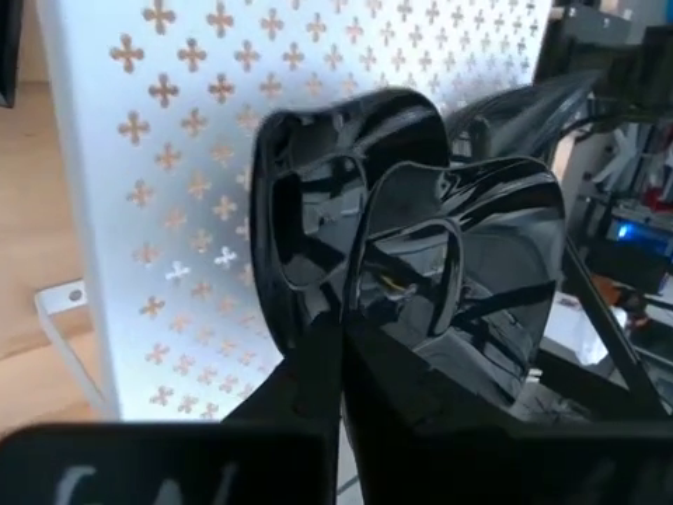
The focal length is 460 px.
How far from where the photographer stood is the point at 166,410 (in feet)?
0.451

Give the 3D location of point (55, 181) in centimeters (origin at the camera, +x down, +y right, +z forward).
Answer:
(-3.5, -13.9, 21.3)

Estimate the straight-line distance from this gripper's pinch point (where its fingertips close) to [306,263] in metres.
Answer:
0.020

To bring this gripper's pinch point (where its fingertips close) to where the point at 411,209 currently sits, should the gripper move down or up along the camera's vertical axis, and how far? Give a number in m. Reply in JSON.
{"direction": "up", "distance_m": 0.032}

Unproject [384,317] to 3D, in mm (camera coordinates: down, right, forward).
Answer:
(18, 13, 128)

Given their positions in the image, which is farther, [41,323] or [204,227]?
[41,323]

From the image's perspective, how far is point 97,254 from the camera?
10.5cm

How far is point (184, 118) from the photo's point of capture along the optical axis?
10.9cm

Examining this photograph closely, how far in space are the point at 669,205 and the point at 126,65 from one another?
3.914 m

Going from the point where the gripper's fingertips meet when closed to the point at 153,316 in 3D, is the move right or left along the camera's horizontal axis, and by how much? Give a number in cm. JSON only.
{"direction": "left", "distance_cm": 5.3}

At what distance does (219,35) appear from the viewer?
10.8cm

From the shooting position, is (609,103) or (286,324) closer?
(286,324)

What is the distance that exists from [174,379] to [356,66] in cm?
11.3

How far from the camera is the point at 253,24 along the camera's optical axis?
113mm

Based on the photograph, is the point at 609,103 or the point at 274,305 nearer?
the point at 274,305

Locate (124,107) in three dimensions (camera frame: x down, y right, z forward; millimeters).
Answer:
(-33, -48, 98)

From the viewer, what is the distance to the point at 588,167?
135.02 inches

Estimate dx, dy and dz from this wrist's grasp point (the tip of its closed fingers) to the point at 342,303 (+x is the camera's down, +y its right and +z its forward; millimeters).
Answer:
(-7, 0, 9)

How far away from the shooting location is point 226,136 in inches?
4.71

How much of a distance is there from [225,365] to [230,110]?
3.23 inches

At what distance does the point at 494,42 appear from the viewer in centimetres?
19.7

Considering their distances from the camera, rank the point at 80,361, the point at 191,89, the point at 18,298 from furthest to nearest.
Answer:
the point at 80,361, the point at 18,298, the point at 191,89

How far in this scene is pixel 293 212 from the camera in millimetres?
111

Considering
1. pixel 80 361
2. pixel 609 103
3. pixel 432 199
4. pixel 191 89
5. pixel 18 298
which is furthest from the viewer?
pixel 609 103

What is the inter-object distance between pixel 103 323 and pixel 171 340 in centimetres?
2.2

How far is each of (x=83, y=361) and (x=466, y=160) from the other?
23.4cm

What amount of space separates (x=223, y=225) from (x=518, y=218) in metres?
0.092
